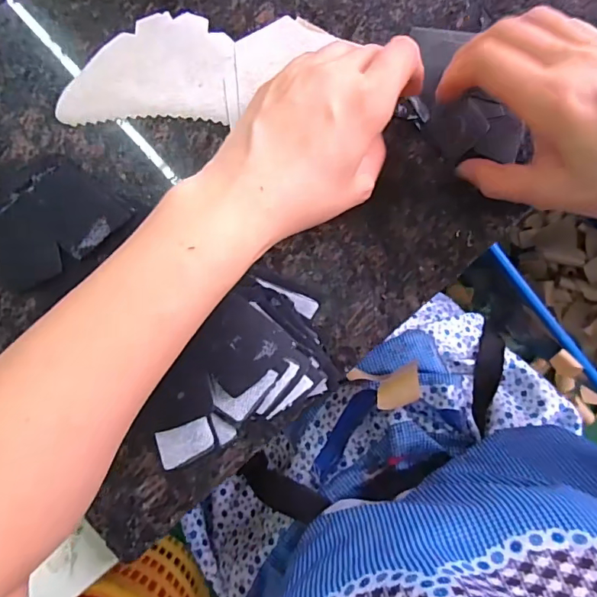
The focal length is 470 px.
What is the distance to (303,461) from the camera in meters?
0.411

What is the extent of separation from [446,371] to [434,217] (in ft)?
0.559

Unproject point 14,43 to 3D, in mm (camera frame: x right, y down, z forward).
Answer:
(-198, -181, 316)

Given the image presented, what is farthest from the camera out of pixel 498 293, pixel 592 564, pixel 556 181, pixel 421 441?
pixel 498 293

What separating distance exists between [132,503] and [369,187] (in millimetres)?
261

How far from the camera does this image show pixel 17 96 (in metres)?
0.321

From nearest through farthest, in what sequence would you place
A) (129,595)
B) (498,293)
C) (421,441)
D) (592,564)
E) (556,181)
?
1. (592,564)
2. (556,181)
3. (421,441)
4. (129,595)
5. (498,293)

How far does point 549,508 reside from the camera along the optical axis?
30.7 cm

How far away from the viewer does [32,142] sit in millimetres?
323

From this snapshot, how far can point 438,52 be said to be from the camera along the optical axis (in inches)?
11.20

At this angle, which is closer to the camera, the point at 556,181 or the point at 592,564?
the point at 592,564

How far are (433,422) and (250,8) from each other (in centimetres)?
34.7

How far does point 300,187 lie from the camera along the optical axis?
21.6cm

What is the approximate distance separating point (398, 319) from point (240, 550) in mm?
249

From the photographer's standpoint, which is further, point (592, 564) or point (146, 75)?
point (146, 75)

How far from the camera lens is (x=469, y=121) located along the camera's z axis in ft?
0.949

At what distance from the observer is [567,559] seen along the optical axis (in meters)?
0.209

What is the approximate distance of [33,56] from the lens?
0.316 meters

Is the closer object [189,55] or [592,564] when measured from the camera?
[592,564]

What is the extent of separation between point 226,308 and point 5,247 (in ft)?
0.576

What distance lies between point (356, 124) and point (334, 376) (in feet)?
0.550

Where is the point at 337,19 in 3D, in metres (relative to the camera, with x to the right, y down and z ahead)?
(0.027, -0.192, 0.296)

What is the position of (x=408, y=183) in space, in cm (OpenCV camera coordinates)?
(7.4, -7.9, 30.3)
